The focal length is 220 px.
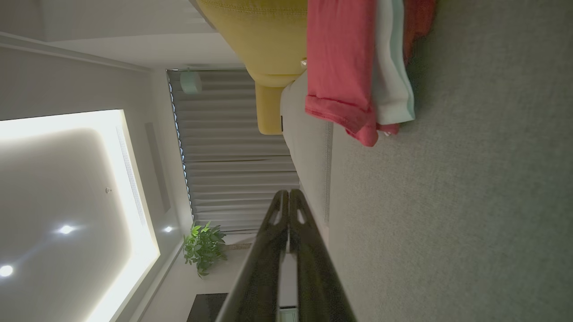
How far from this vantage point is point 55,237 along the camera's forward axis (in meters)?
1.92

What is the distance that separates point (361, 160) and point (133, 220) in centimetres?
356.4

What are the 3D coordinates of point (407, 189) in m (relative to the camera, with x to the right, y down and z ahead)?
(0.099, 0.009, 0.181)

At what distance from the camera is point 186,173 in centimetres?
399.9

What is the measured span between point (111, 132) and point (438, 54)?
10.990 feet

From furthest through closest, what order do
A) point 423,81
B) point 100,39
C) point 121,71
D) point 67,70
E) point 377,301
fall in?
1. point 121,71
2. point 67,70
3. point 100,39
4. point 377,301
5. point 423,81

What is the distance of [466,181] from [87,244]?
3.14 m

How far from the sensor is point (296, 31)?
21.40 inches

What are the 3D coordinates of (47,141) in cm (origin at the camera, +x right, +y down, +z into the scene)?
(-210.3, -32.8, 184.1)

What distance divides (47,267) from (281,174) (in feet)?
10.34

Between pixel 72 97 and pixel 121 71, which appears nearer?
pixel 72 97

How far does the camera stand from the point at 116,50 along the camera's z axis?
2.02 metres

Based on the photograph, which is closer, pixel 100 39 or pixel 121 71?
pixel 100 39

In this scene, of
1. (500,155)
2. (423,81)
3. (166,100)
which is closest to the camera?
(500,155)

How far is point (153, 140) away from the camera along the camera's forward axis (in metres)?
3.56

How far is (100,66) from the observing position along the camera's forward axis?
2425mm

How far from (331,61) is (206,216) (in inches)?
178.14

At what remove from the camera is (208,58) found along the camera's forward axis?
262.4cm

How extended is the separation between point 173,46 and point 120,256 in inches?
101.03

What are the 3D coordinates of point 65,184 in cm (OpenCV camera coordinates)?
(-210.1, 5.0, 201.5)

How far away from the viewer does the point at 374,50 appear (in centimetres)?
15.0

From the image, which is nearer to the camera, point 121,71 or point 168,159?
point 121,71

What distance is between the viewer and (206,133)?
3780 millimetres
